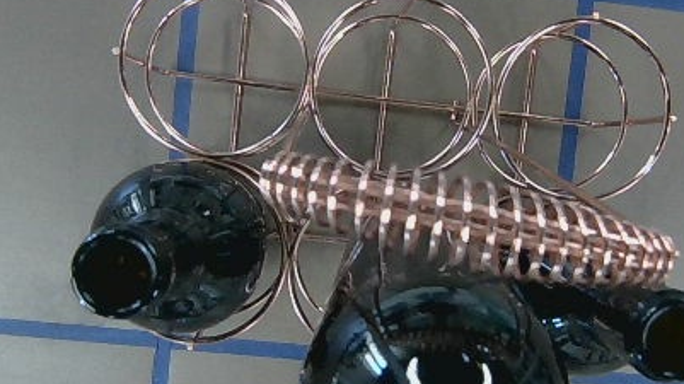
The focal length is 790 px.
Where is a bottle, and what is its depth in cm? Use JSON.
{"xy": [169, 261], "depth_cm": 23.3}
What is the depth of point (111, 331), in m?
0.48
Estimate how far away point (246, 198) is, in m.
0.33
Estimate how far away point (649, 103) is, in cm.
49.2
